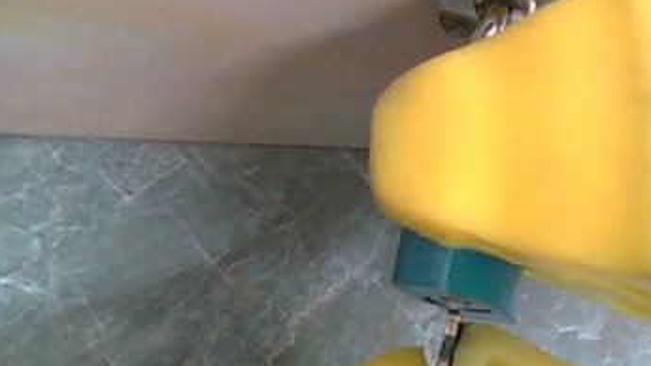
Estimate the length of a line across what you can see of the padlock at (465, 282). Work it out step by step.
Actual span ≈ 1.4 cm
Edge pixels: (396, 261), (513, 298)
Apparent span = √((513 - 396)² + (298 - 261)²) = 123 px
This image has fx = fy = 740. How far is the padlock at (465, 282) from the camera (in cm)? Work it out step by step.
Depth = focal length · actual span / apparent span = 740 · 1.4 / 123 = 8.4 cm
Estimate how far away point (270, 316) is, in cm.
11.7
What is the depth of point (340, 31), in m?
0.10
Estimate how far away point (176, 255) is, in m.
0.11
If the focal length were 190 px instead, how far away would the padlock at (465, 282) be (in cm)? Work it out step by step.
Depth = focal length · actual span / apparent span = 190 · 1.4 / 123 = 2.2 cm
